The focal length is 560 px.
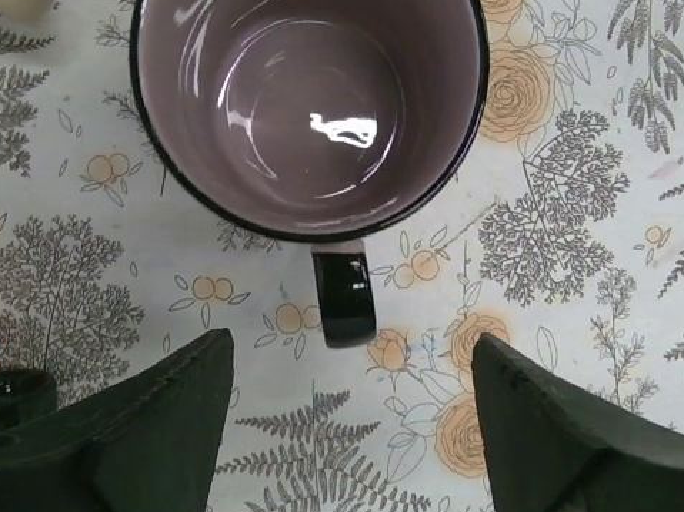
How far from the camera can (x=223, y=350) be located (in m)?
0.139

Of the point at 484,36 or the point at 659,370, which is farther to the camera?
the point at 659,370

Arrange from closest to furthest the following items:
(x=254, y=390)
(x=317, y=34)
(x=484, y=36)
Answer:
(x=484, y=36)
(x=317, y=34)
(x=254, y=390)

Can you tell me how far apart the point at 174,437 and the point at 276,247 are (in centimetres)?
13.2

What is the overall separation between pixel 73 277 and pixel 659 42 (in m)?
0.259

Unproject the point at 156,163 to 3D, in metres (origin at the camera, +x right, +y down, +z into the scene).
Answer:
(-0.073, -0.036, 0.222)

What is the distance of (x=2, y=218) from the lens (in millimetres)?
220

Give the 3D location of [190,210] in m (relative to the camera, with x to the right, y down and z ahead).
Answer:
(-0.060, -0.018, 0.224)

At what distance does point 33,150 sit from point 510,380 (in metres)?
0.198

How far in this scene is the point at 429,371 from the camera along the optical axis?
23.7 cm

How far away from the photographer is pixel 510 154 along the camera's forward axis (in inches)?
9.07

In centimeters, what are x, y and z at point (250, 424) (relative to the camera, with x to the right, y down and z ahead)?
(-3.9, 7.1, 23.4)

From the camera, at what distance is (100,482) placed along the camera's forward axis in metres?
0.073

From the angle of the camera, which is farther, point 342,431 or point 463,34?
point 342,431

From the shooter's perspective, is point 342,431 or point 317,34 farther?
point 342,431

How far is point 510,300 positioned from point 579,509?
0.543ft

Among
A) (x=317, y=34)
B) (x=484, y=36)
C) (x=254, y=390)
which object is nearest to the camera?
(x=484, y=36)

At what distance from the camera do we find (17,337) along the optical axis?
8.85 inches

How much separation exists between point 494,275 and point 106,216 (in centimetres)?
16.0

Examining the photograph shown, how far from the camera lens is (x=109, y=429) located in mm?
81

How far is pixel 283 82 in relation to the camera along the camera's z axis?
22.0 centimetres

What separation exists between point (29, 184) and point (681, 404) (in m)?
0.295

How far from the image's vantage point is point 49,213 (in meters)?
0.221
